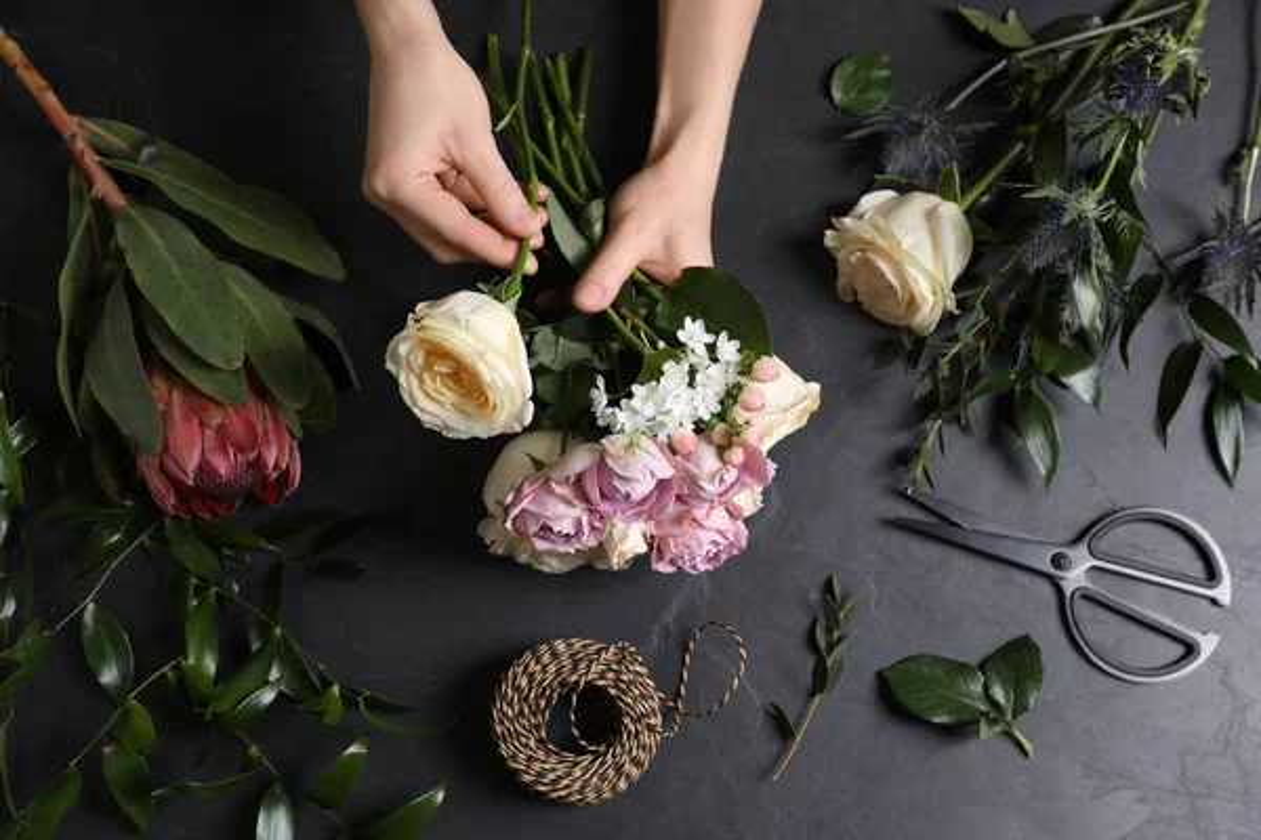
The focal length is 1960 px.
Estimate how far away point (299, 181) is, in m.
1.008
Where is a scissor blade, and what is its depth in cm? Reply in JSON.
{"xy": [988, 544], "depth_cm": 101.3}
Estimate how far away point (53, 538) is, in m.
1.006
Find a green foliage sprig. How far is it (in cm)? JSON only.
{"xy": [824, 666], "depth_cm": 101.0}
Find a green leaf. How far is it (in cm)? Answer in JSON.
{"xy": [234, 206], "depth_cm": 93.2}
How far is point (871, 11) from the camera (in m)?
1.025
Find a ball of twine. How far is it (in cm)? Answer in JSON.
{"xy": [625, 698], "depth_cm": 99.0}
